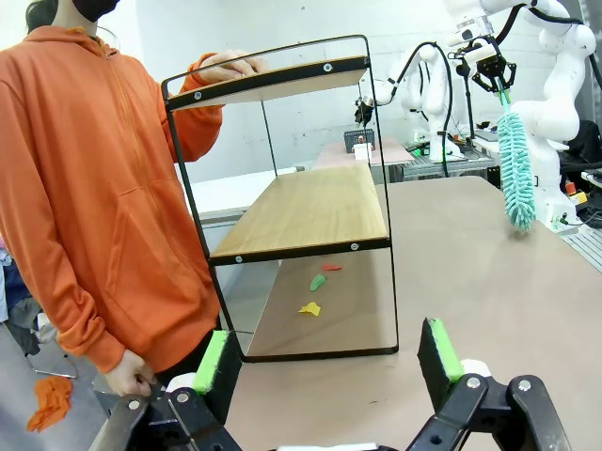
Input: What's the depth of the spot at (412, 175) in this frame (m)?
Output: Maybe 1.96 m.
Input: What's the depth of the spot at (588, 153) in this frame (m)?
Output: Maybe 1.93 m.
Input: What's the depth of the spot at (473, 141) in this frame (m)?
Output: Maybe 2.18 m.
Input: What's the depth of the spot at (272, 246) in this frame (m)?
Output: Maybe 0.37 m.
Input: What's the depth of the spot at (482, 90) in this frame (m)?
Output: Maybe 3.20 m.
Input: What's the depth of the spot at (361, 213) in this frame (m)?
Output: Maybe 0.41 m.
